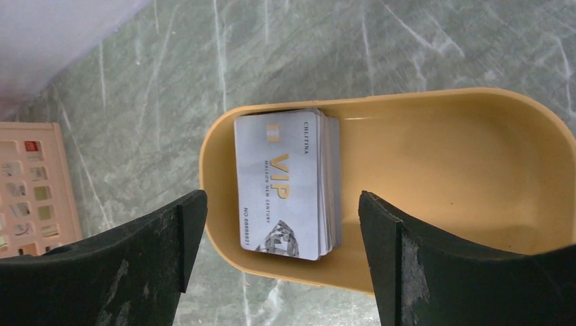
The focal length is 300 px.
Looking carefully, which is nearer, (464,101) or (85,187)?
(464,101)

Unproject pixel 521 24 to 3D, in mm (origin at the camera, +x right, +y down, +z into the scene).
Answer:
(119, -72, 153)

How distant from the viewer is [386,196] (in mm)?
184

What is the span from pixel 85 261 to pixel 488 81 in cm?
19.3

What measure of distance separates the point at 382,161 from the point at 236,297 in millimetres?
164

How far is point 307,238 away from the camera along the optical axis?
6.77 inches

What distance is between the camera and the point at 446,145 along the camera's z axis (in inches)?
6.57

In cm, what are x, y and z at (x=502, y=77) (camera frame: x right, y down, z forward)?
(11.3, -4.6, 15.7)

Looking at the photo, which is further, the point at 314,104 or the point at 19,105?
the point at 19,105

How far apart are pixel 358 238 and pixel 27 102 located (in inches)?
16.38

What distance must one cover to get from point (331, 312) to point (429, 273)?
0.158 m

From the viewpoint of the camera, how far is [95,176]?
30.8 centimetres

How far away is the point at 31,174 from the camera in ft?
0.976

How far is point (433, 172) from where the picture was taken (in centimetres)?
17.1

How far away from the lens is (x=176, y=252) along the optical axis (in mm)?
112

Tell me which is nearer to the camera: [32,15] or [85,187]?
[32,15]

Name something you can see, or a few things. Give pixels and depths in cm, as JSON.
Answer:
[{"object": "credit cards", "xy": [286, 183], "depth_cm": 17.6}, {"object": "mustard-yellow oval tray", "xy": [475, 163], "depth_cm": 16.1}]

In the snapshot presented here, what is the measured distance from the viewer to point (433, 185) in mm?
171
